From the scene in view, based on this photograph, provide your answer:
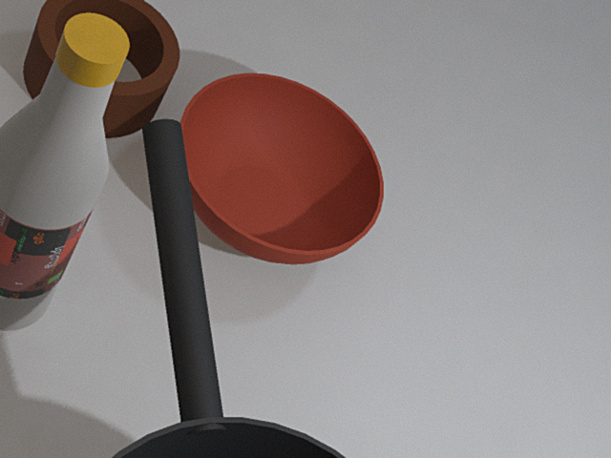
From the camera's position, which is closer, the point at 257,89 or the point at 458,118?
the point at 257,89

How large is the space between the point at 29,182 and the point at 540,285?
1.489ft

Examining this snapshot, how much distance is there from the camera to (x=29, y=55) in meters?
0.752

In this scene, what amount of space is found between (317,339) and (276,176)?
0.131 m

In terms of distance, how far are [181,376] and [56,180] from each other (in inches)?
4.59

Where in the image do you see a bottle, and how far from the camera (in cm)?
(54,167), 53.9 cm

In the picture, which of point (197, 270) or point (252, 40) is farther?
point (252, 40)

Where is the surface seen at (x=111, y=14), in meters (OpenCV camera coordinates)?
(-0.139, -0.153, 0.786)

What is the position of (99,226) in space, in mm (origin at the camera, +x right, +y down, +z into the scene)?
(-136, -2, 724)

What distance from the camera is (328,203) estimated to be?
79.8 cm

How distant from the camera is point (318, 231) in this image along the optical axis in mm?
783

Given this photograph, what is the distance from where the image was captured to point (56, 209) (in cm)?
55.6

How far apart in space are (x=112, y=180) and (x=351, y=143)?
17.5cm

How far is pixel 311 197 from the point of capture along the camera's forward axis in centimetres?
80.3

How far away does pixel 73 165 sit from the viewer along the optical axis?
54.2cm

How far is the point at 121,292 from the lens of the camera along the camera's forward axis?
70.4 cm

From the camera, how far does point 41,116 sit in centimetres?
52.8
